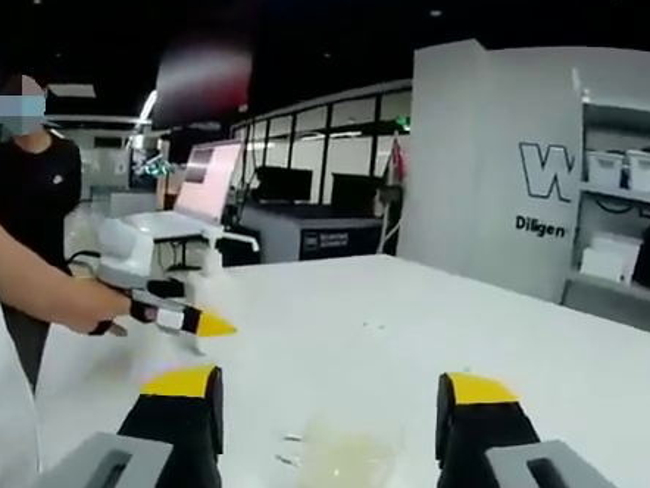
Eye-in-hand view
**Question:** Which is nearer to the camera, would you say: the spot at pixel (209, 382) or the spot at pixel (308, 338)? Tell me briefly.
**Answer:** Looks like the spot at pixel (209, 382).

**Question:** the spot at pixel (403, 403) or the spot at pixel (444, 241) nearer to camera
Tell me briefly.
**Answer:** Closer: the spot at pixel (403, 403)

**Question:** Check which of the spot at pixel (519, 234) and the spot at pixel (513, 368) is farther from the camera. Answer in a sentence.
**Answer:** It's the spot at pixel (519, 234).

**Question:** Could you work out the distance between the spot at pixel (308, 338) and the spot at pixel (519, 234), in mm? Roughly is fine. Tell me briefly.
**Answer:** roughly 2481mm

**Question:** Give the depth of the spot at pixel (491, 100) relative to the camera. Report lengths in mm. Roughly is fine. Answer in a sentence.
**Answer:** I'd estimate 2341mm.

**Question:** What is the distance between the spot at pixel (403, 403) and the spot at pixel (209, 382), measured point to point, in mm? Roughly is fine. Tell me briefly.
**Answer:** Approximately 367mm.

